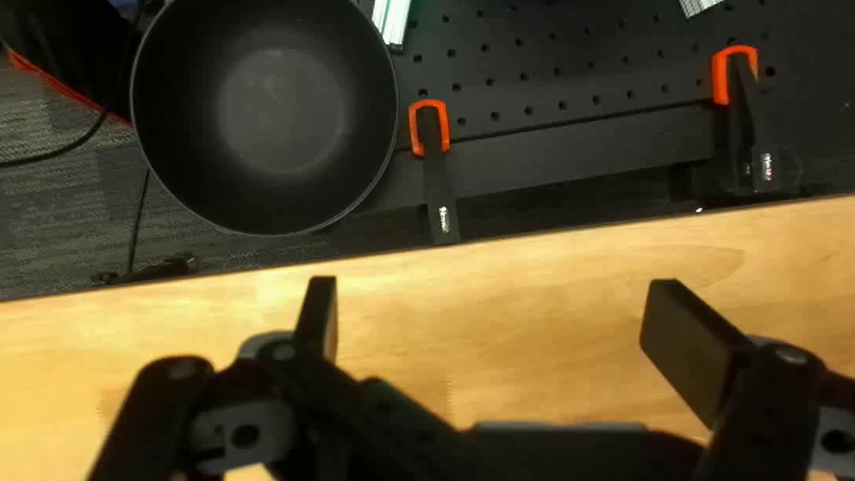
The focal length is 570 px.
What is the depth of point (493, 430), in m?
0.10
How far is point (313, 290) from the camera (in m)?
0.14
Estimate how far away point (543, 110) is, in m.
0.50
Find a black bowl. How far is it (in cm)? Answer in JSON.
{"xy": [267, 97], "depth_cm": 50.4}
